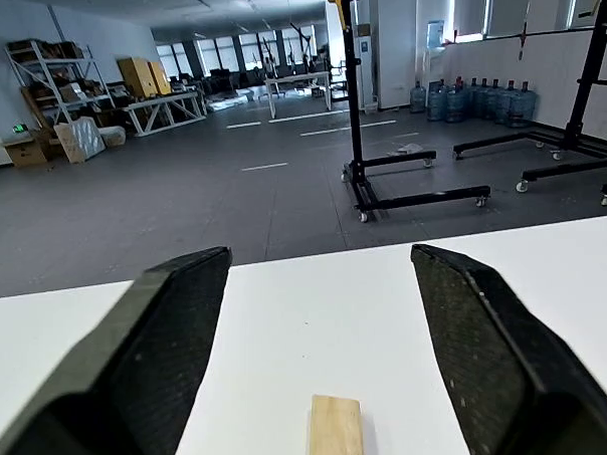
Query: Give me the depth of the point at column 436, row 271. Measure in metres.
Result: 0.081 metres
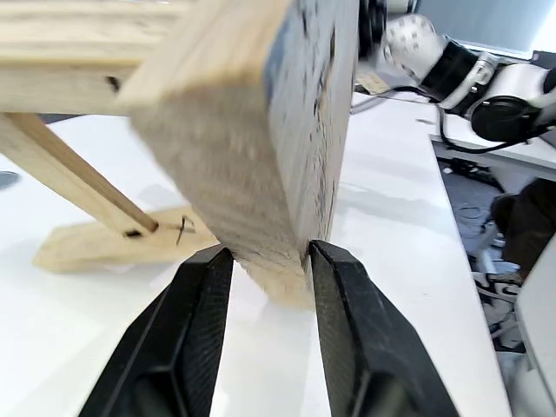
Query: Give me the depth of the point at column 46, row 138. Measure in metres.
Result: 0.149 metres
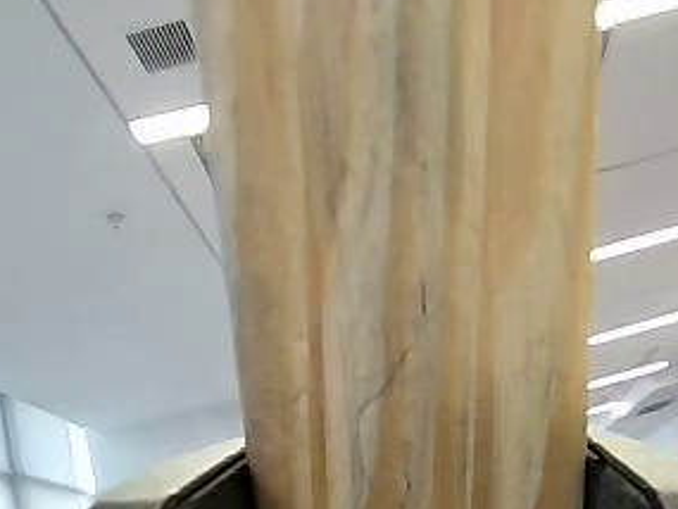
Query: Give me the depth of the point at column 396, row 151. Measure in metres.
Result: 0.092 metres
